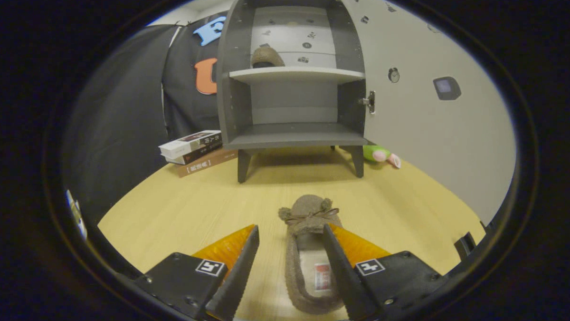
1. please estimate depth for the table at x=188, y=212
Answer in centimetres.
28.5 cm
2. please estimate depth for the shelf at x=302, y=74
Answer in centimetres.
36.5 cm
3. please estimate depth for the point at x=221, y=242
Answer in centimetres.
9.9 cm
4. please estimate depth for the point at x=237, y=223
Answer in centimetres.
26.2 cm
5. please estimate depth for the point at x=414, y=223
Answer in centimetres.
21.2 cm
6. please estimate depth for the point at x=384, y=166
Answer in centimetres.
45.2 cm
